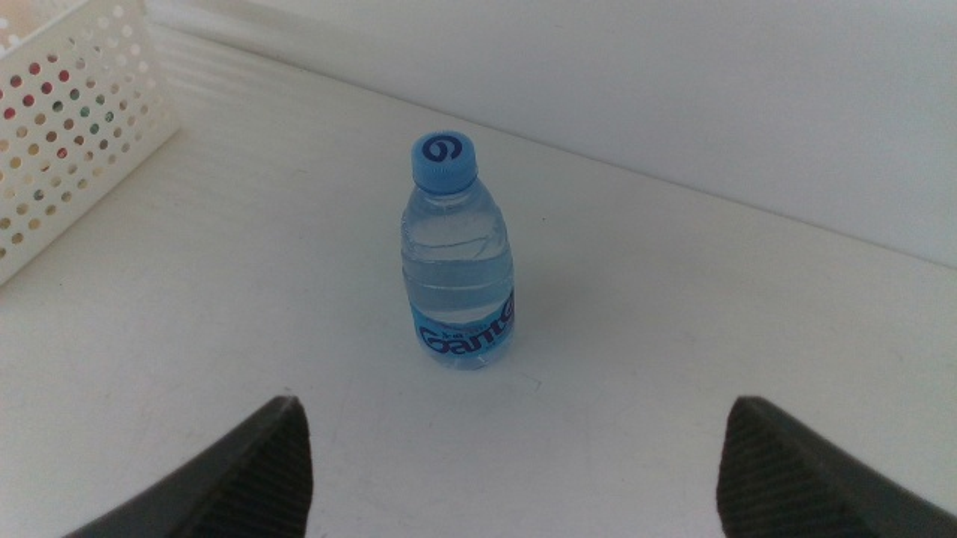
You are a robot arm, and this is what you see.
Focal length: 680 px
If you want to line up with the bottle at pixel x=456, y=253, is it a left or a right move? Left
Given the gripper's current pointing direction, how far ahead of the fingertips is the bottle at pixel x=456, y=253? Say it as you would aloud. Twenty-four centimetres
